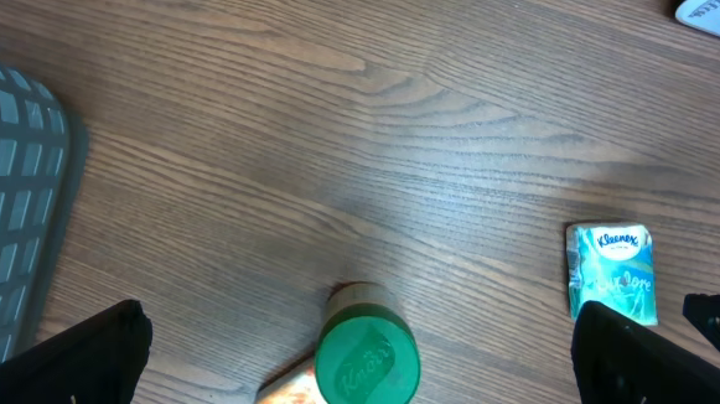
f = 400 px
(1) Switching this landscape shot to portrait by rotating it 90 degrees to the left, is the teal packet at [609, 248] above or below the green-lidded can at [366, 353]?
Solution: above
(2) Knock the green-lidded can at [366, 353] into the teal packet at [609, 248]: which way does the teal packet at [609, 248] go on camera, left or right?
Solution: right
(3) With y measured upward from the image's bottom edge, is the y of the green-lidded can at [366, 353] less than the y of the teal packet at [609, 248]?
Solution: yes
